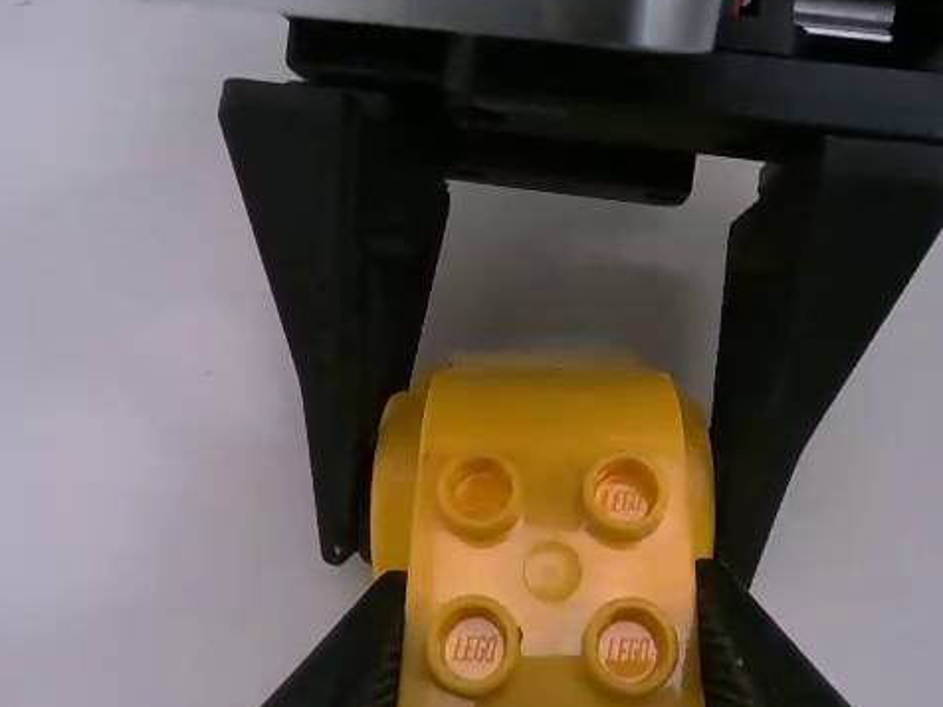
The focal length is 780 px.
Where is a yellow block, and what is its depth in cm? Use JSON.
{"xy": [541, 492], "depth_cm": 9.1}
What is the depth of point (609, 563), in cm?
8.7
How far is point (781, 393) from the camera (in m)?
0.11
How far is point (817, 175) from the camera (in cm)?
10.1
